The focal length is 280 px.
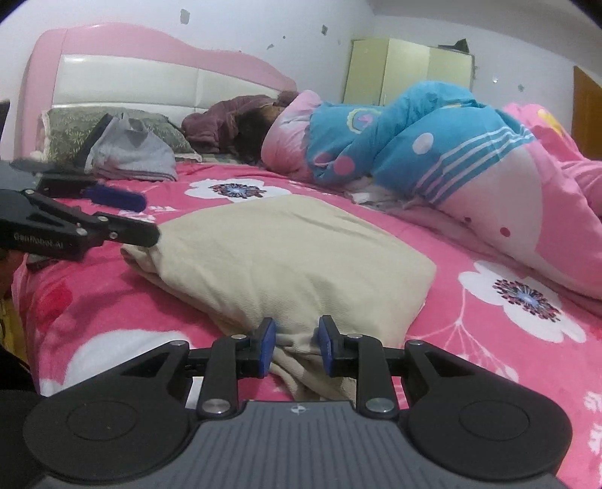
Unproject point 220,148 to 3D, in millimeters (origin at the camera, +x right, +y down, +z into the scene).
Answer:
(-293, -415, 981)

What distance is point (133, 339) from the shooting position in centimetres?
15.3

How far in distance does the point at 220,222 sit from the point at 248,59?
1.400 meters

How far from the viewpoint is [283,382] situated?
0.144 metres

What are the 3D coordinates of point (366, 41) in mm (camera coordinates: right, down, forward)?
(580, -1813, 1792)

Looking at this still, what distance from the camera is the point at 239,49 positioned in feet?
3.801

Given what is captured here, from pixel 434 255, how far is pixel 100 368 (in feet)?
1.483

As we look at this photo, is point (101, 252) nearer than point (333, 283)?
No

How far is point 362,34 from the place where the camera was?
196.6cm

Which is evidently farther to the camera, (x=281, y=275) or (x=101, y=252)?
(x=101, y=252)

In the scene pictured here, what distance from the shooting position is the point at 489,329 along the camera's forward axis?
0.233 meters

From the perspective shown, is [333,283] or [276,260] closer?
[333,283]

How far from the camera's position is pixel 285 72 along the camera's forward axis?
4.882ft

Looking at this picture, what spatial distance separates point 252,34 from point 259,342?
5.499ft

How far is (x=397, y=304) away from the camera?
0.582 feet

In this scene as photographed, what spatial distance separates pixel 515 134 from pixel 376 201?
39.1 cm

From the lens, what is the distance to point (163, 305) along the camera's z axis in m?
0.192

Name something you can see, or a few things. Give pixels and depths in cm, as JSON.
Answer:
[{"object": "person", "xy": [260, 132], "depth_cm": 94.1}, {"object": "folded beige garment", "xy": [286, 260], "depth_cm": 20.2}, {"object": "patterned pillow", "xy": [72, 128], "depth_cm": 50.9}, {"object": "headboard", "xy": [151, 75], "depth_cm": 83.0}]
